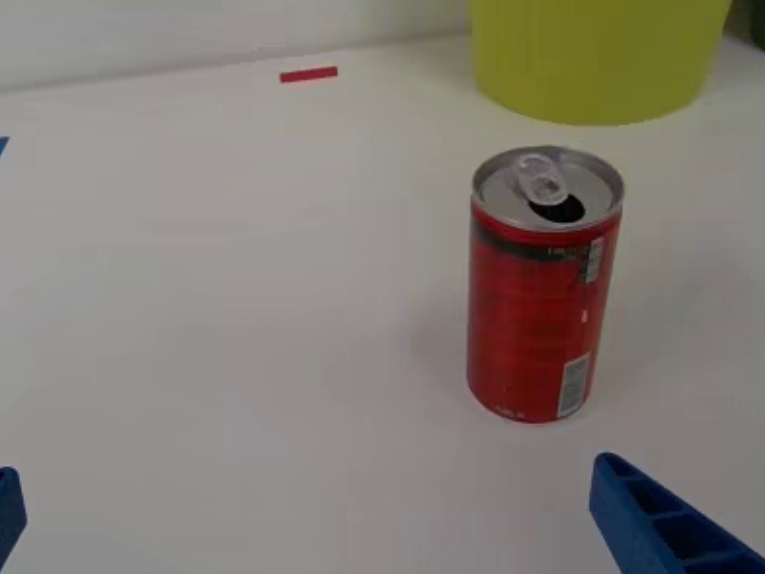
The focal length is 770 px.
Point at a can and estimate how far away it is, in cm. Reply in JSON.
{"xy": [547, 287], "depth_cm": 26.6}
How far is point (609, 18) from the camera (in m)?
0.45
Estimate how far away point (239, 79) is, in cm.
60.7
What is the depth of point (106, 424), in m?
0.33
